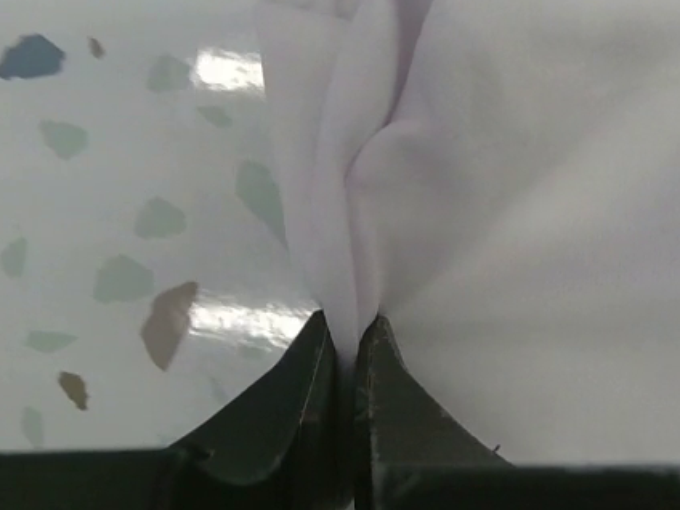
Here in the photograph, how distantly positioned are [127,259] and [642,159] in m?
0.136

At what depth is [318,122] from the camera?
15.6cm

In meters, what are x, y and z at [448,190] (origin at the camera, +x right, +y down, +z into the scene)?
(0.026, -0.016, 0.150)

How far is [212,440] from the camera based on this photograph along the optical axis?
3.10 inches

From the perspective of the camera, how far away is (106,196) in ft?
0.566

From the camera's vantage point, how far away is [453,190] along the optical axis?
0.150 metres

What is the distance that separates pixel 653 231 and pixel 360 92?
0.079 metres

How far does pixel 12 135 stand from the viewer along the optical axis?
0.173 metres

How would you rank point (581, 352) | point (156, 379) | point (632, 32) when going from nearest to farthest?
point (632, 32) < point (581, 352) < point (156, 379)

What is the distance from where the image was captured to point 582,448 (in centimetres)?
16.4

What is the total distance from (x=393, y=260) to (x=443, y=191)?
21 mm

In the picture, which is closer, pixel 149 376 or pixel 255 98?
pixel 255 98

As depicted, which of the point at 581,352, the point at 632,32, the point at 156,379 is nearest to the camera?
the point at 632,32

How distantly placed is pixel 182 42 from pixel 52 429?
4.65 inches

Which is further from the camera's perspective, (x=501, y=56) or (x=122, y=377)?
(x=122, y=377)

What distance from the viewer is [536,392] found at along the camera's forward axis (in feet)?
0.533

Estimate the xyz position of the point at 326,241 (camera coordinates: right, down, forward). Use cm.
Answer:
(-0.3, -0.3, 15.6)

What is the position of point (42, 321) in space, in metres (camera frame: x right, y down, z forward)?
(-0.084, 0.019, 0.184)

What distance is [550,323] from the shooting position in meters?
0.156

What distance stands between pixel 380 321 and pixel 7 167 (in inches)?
4.47

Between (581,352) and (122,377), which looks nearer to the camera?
(581,352)

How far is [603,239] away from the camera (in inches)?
5.82
